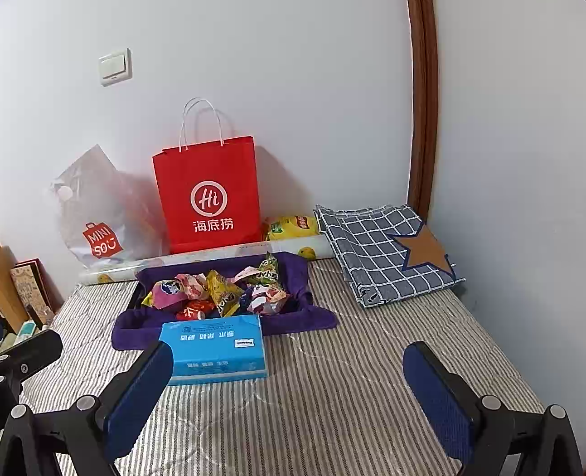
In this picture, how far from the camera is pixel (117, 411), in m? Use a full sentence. Pixel (117, 411) sits 0.058 meters from the camera.
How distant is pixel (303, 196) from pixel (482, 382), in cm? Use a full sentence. As the crow flies, pixel (482, 382) to pixel (303, 196) is 61.3 centimeters.
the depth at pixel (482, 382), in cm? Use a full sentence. The estimated depth of pixel (482, 382) from the camera is 31.4 centimeters.
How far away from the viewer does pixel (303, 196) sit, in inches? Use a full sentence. Seen from the camera, pixel (303, 196) lies at a depth of 29.9 inches.
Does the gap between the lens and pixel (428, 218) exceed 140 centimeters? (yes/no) No
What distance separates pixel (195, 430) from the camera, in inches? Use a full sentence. Looking through the camera, pixel (195, 430) is about 11.0 inches away.
